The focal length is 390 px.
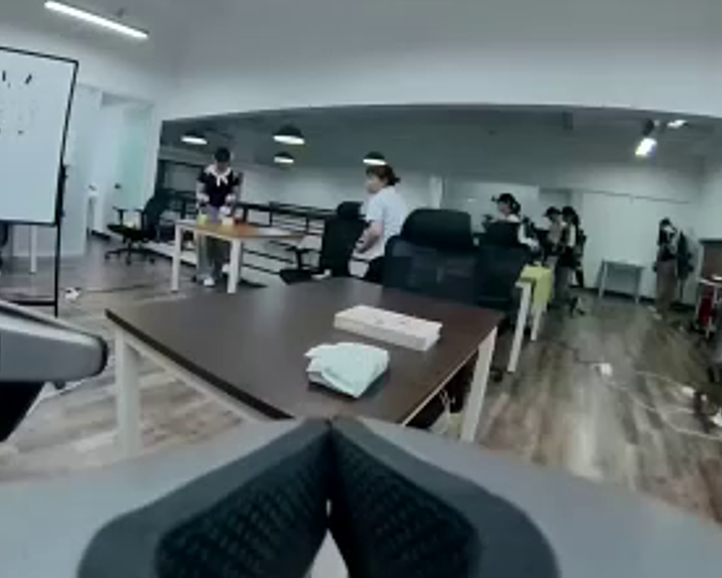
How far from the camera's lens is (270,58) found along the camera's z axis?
412.3 cm

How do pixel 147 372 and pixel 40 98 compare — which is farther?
pixel 147 372

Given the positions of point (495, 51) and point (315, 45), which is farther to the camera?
point (315, 45)

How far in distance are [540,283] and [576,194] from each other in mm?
3175

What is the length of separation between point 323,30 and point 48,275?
4035 millimetres

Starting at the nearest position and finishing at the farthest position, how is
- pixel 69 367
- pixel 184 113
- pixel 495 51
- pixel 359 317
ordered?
1. pixel 69 367
2. pixel 359 317
3. pixel 495 51
4. pixel 184 113

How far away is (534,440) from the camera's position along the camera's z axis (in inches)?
81.89

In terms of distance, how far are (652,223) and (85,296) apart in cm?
718.6

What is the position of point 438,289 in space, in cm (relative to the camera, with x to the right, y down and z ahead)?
(35.9, 0.4, 183.3)

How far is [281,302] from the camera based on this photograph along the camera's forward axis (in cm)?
132.6

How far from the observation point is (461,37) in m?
3.11

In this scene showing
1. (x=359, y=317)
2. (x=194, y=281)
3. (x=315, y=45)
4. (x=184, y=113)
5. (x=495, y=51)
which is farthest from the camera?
(x=184, y=113)

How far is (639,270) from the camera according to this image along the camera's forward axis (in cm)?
546.3

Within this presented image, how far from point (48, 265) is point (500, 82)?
5198 millimetres

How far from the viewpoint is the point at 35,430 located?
1449mm

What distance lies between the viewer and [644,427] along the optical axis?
2.24m

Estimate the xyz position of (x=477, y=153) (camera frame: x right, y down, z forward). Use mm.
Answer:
(1892, -2136, 5957)

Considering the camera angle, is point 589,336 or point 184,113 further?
point 184,113

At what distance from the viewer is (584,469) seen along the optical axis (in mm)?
1819

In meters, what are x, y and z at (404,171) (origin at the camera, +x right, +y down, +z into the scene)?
(0.719, -1.896, 6.191)

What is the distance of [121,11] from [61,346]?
5.98 meters

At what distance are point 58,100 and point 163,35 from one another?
4194 millimetres

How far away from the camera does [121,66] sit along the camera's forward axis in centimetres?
430.4
